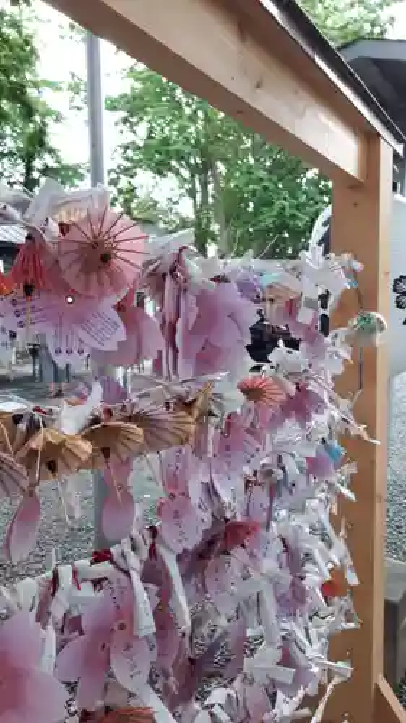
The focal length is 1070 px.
Does a 0.18 meters opening suffice to grasp the wooden beam seen at <369, 411> across its width? Answer yes or no.
Answer: yes
